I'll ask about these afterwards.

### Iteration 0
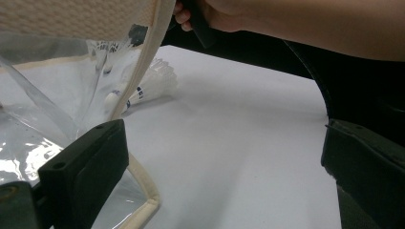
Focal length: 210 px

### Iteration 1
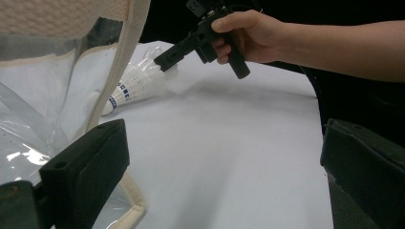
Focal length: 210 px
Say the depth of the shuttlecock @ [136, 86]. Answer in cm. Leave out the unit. 28.5
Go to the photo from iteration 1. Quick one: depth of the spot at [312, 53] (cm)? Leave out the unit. 32.2
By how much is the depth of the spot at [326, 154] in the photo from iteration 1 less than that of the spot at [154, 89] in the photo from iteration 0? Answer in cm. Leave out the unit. 22.2
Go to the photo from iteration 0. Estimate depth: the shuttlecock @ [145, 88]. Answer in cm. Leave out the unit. 29.5
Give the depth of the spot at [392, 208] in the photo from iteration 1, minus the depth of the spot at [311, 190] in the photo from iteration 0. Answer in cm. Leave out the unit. -14.3
